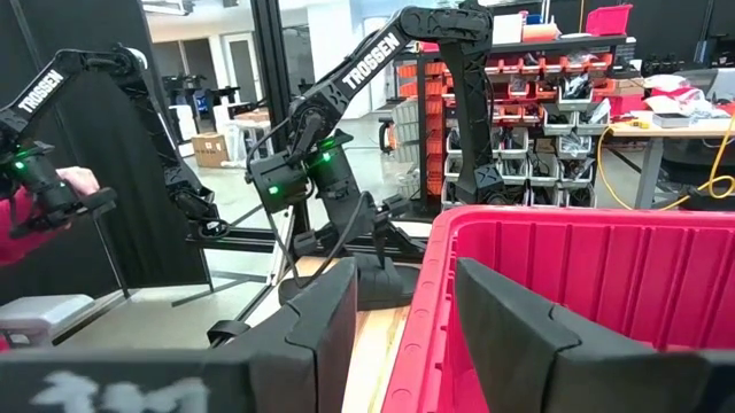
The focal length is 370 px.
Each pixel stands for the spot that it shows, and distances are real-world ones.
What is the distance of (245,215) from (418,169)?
56.07 inches

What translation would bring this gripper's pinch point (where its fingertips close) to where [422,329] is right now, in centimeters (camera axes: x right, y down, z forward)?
(2.1, 5.3, 11.0)

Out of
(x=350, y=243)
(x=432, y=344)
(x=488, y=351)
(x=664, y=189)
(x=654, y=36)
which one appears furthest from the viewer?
(x=654, y=36)

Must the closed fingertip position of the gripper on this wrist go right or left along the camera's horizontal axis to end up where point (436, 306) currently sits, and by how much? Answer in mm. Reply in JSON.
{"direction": "right", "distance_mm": 34}

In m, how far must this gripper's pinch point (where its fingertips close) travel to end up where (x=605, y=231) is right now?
0.303

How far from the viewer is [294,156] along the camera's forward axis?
1.661 feet

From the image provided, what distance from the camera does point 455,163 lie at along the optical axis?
2268mm

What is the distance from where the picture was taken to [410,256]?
2.221ft

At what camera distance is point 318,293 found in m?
0.079

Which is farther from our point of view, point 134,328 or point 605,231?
point 134,328

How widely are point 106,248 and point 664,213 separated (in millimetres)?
2373

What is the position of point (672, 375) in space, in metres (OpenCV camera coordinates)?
(0.032, 0.017, 0.038)

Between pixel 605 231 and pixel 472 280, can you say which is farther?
pixel 605 231

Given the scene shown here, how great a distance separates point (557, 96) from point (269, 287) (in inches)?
73.43

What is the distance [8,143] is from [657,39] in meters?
4.576

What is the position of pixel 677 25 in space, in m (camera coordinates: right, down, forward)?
(2.827, -1.681, 3.398)

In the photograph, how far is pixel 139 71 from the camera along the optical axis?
2.147 ft

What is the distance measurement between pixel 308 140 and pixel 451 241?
25.6cm

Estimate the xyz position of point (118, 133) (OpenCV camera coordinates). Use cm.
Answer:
(-122.5, -36.7, 181.0)

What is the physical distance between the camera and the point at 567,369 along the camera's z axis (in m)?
0.055

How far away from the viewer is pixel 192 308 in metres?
1.969

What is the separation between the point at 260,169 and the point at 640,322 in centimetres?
46.7

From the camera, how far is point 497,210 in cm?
36.3

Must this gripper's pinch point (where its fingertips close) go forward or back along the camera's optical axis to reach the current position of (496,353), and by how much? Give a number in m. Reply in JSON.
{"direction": "back", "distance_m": 0.030}

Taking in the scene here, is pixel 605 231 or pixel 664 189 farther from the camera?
pixel 664 189

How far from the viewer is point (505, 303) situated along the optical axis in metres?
0.075

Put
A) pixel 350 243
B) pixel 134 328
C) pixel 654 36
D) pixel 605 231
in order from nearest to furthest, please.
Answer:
pixel 605 231, pixel 350 243, pixel 134 328, pixel 654 36
